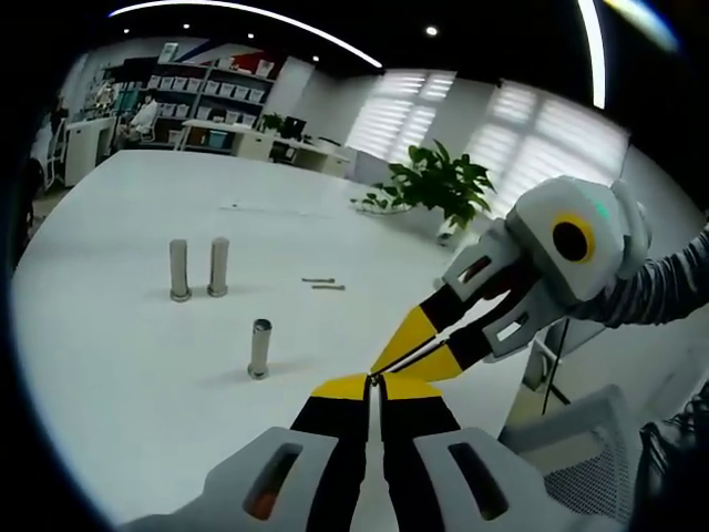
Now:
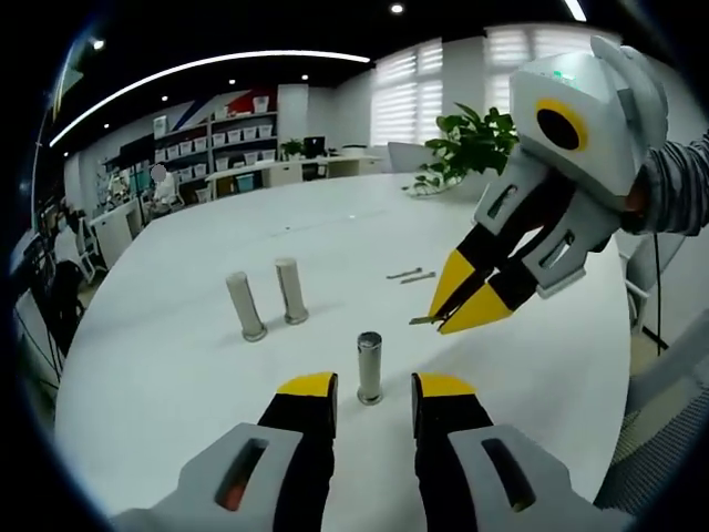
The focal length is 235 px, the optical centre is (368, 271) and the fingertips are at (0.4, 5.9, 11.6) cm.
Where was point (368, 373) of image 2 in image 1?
[257, 352]
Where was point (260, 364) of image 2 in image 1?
[177, 325]
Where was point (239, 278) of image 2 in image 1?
[181, 245]
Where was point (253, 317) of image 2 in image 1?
[182, 280]
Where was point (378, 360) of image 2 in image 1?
[266, 344]
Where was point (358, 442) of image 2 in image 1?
[243, 409]
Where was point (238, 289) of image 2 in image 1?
[178, 254]
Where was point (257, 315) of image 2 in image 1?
[186, 279]
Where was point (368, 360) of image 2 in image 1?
[259, 342]
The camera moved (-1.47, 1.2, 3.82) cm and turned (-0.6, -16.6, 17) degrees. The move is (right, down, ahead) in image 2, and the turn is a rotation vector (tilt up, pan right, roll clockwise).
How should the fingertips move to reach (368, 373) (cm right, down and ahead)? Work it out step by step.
Match in image 1: (257, 352)
Lens distortion: too large to triangulate
Depth by eye ≈ 13.5 cm
Right of the camera ≈ 0.0 cm
Down from the camera ≈ 6.3 cm
Offset = (right, down, depth) - fingertips = (0.0, 6.3, 13.5) - (0.4, 5.9, 11.6) = (-0.4, 0.4, 1.9) cm
If I closed now, would that point be between the fingertips? no
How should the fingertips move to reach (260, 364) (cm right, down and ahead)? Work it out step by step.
Match in image 1: (177, 325)
Lens distortion: too large to triangulate
Depth by eye ≈ 17.7 cm
Right of the camera ≈ -9.3 cm
Down from the camera ≈ 8.0 cm
Offset = (right, down, depth) - fingertips = (-9.3, 8.0, 17.7) - (0.4, 5.9, 11.6) = (-9.7, 2.1, 6.1) cm
If I closed now, would that point be between the fingertips? no
